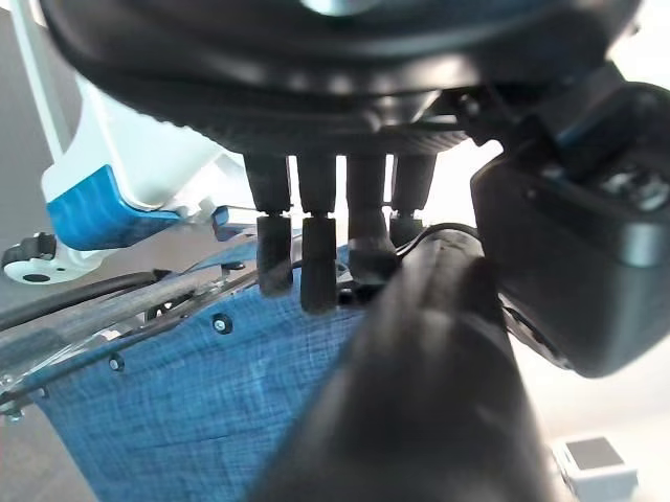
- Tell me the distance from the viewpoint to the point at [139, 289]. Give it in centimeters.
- 23.8 cm
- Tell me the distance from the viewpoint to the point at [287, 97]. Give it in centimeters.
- 6.2 cm
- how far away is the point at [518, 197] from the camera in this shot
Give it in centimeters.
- 6.2 cm
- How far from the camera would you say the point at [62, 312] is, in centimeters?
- 23.0 cm
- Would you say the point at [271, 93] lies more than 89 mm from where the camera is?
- nope
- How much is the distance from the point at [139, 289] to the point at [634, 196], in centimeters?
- 27.8 cm
